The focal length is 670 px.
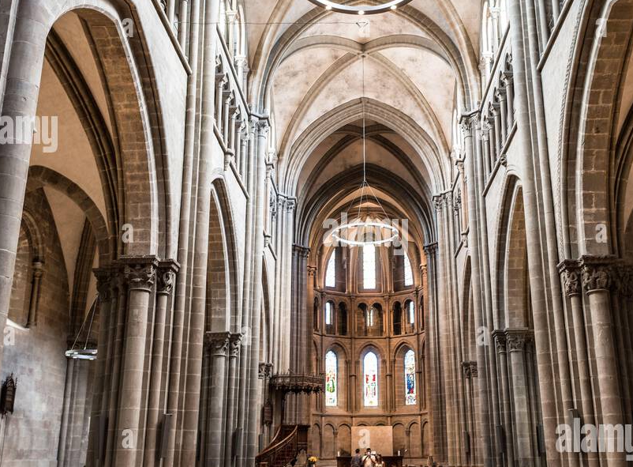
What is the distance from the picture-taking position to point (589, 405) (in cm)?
1323

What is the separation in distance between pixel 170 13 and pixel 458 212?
1961cm

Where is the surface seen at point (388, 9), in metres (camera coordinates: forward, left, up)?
(17.54, -1.89, 5.77)

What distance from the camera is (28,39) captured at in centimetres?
791

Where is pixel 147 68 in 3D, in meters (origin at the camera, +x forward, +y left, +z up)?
(13.31, 3.22, 3.15)

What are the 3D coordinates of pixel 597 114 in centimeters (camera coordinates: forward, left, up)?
(1358, -581, 244)

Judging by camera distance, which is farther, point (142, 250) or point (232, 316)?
point (232, 316)

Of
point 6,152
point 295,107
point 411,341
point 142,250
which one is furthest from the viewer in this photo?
point 411,341

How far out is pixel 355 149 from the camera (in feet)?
132

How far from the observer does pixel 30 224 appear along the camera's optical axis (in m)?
20.7

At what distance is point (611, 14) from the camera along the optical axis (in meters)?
12.3

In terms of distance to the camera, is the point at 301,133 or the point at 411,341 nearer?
the point at 301,133

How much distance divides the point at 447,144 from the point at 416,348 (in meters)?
20.5

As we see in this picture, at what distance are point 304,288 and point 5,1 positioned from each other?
34.3 m

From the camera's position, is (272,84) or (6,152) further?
(272,84)

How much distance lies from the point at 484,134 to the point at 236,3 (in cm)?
961

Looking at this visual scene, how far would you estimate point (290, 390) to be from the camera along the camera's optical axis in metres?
35.2

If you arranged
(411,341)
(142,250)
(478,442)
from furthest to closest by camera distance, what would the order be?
1. (411,341)
2. (478,442)
3. (142,250)

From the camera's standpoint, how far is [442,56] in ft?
90.3

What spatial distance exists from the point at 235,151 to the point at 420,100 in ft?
43.0

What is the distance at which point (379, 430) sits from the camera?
4809cm

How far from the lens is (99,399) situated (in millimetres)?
13313

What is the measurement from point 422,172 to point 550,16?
2156 cm
